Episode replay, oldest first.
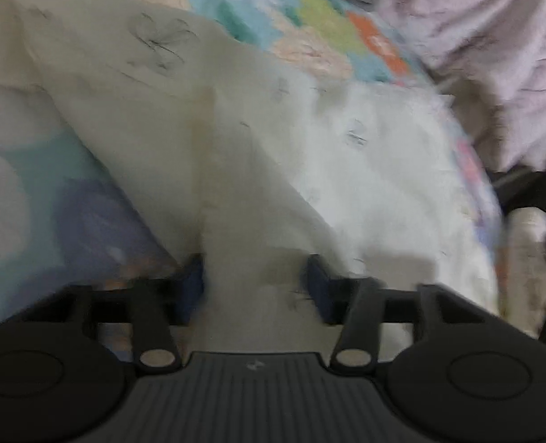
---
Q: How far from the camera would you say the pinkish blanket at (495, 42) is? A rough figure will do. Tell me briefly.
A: About 617 mm from the camera.
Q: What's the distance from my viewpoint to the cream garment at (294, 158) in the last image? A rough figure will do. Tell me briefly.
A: Close to 188 mm.
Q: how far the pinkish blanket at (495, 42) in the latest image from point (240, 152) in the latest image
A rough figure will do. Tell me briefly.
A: approx 853 mm
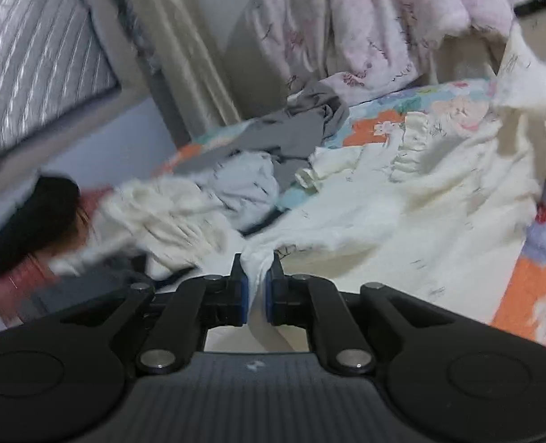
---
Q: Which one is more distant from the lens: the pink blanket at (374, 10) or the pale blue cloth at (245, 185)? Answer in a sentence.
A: My answer is the pink blanket.
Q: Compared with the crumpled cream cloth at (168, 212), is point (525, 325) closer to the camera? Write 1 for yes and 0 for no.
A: 1
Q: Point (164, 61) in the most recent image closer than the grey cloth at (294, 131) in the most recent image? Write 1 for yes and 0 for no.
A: 0
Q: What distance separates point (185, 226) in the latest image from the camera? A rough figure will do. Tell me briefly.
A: Maybe 493 mm.
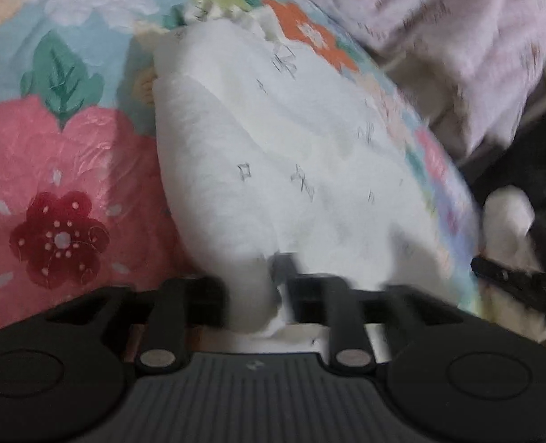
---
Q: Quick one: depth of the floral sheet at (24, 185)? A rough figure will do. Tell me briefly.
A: Depth: 122 mm.
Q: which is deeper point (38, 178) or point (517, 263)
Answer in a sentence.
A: I'd go with point (517, 263).
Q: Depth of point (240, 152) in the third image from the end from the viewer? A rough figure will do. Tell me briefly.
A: About 146 mm from the camera.
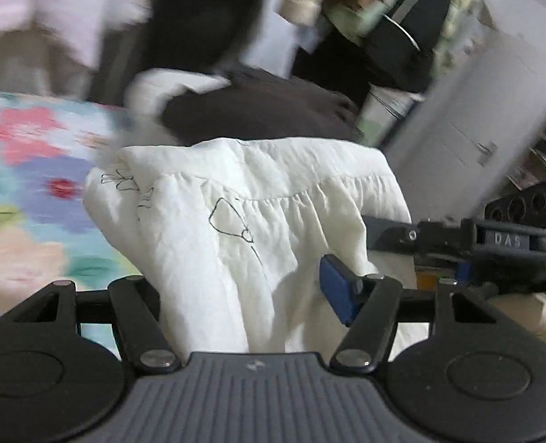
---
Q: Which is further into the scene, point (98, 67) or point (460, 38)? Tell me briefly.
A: Probably point (460, 38).
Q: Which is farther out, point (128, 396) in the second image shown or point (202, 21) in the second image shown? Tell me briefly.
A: Probably point (202, 21) in the second image shown.
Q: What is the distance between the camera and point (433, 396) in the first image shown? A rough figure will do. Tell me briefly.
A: Approximately 51 mm.
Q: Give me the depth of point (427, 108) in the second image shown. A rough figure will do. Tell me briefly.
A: 647 mm from the camera.
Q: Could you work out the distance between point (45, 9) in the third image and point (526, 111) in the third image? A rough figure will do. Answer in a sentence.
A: My estimate is 1236 mm.
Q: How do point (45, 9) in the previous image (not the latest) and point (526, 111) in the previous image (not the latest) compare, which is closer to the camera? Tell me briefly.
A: point (45, 9) in the previous image (not the latest)
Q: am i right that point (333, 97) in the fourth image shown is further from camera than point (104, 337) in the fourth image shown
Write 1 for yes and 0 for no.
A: 1
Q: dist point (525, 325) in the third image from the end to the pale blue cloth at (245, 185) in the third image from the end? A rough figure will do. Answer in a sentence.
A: My estimate is 462 mm.
